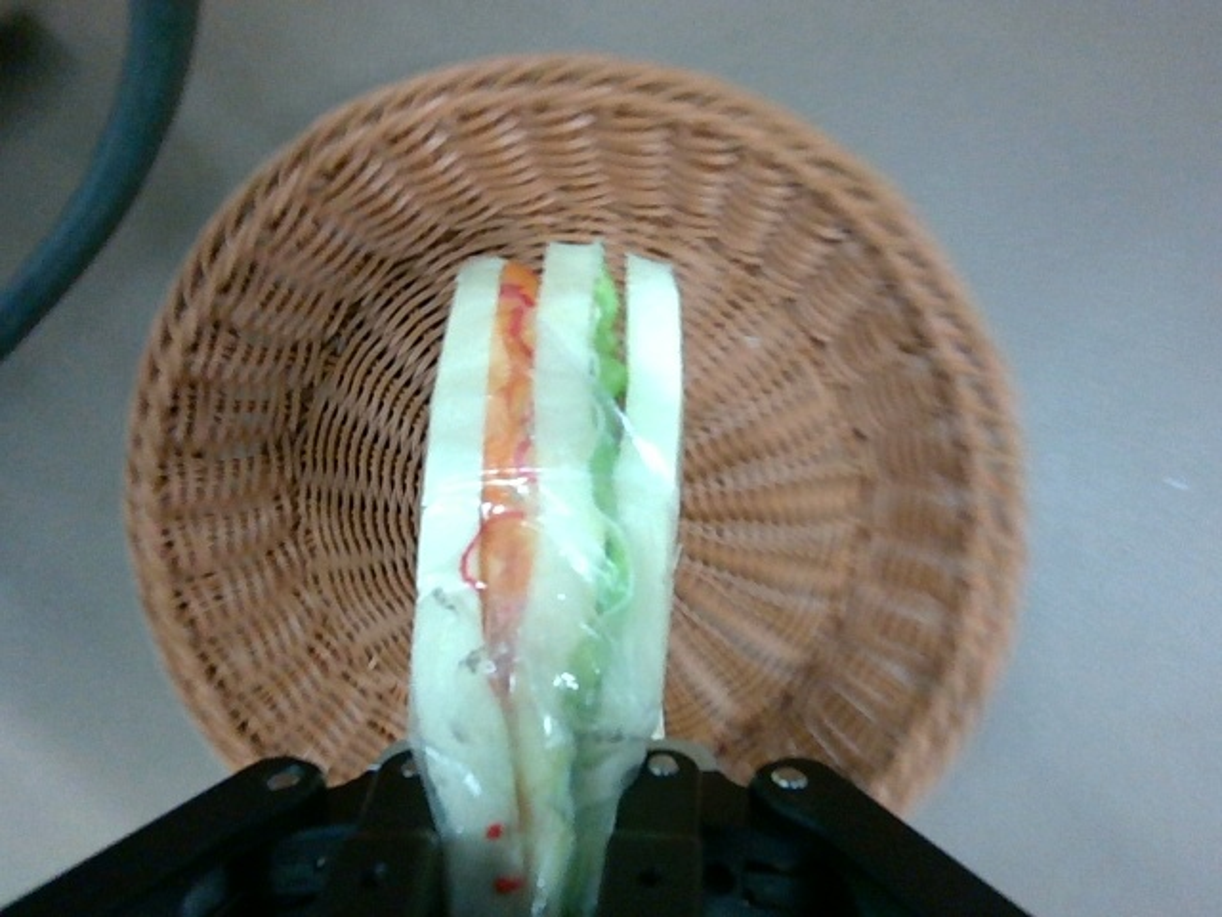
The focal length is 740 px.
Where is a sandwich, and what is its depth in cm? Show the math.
Pixel: (545, 554)
Endpoints: (418, 572), (671, 587)
Span in pixels = √((671 - 418)² + (587 - 572)²) = 253 px
Real span ≈ 3.9 cm
Depth = focal length · real span / span in pixels = 740 · 3.9 / 253 = 11.4 cm
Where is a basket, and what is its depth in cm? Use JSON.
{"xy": [839, 480], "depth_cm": 26.4}
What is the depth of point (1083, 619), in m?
0.28
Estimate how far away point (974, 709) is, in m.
0.23
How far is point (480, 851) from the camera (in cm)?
10.2
